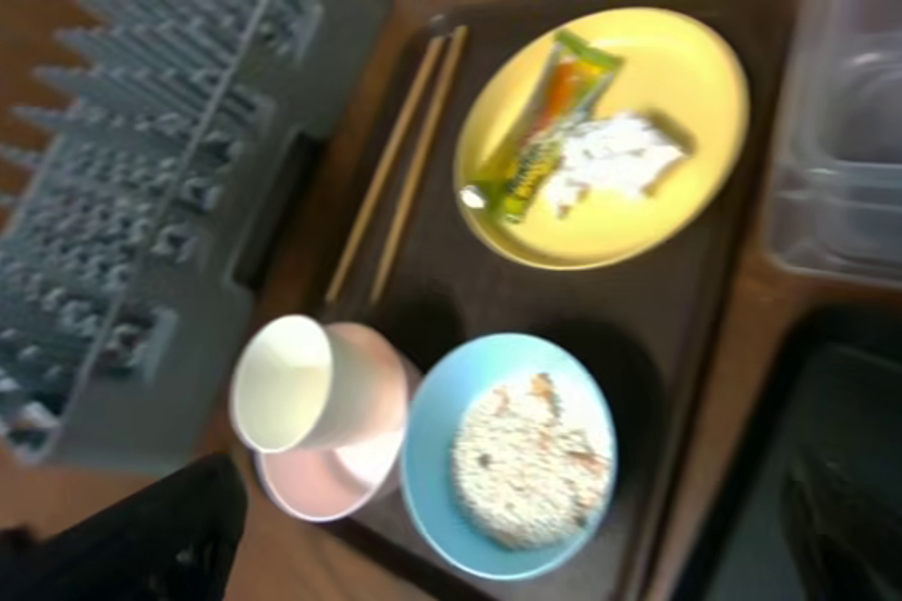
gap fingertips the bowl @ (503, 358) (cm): 21.1
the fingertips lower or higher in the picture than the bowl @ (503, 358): lower
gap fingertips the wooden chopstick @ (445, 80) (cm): 39.8
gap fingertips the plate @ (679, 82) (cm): 30.8
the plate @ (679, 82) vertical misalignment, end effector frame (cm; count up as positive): 5.4
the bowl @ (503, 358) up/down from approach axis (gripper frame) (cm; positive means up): -8.7
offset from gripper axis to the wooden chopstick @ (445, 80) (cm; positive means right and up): -4.8, 5.0
